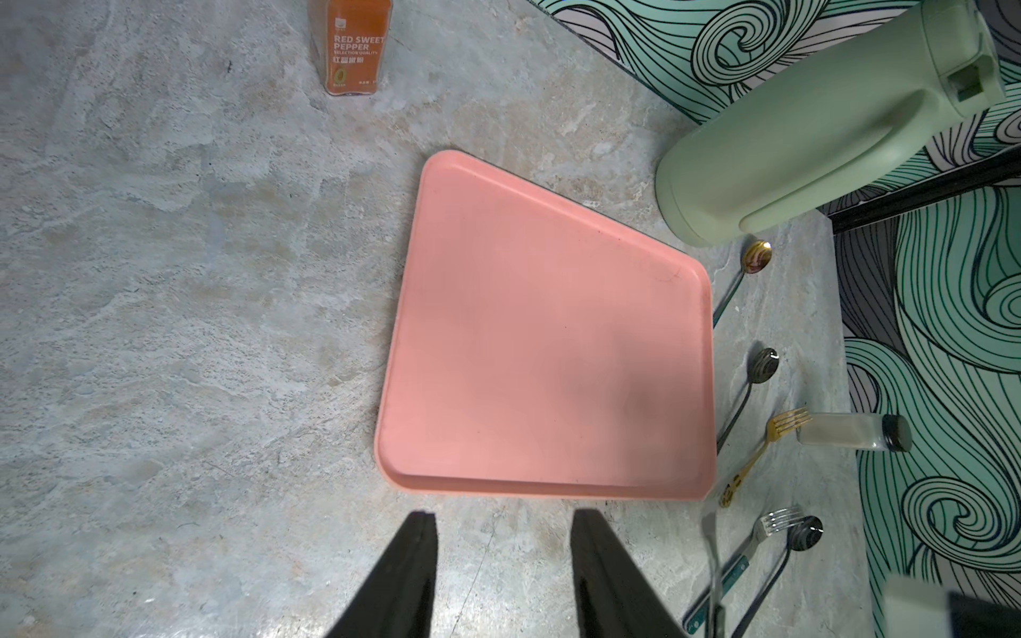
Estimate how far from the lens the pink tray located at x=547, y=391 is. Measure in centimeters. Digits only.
32.9

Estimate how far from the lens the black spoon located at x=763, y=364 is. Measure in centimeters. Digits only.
48.0

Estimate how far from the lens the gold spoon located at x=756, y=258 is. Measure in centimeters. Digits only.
51.5

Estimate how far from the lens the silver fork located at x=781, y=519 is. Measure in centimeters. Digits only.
46.1

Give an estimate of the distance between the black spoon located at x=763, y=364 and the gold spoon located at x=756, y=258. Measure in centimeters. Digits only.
14.5

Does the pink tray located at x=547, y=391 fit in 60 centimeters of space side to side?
yes

